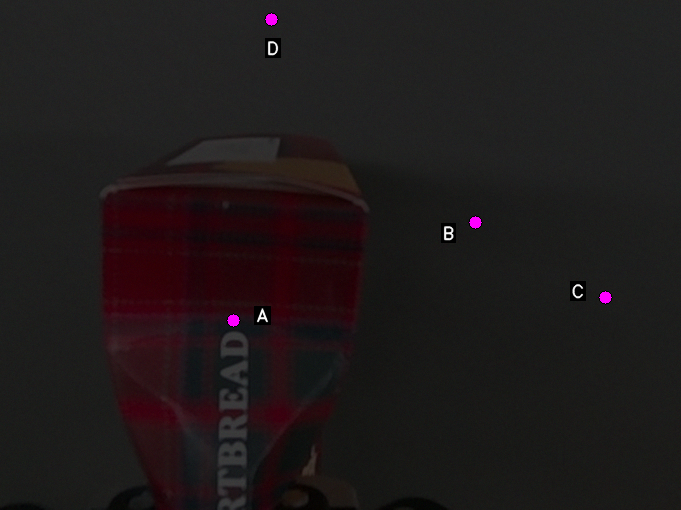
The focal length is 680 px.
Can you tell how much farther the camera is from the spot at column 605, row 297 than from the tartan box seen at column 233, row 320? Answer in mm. Approx. 232 millimetres.
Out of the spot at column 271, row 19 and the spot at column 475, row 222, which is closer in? The spot at column 271, row 19.
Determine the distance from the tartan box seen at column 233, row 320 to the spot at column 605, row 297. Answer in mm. Approx. 270 millimetres.
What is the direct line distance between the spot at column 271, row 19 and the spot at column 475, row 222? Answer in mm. Approx. 126 millimetres.
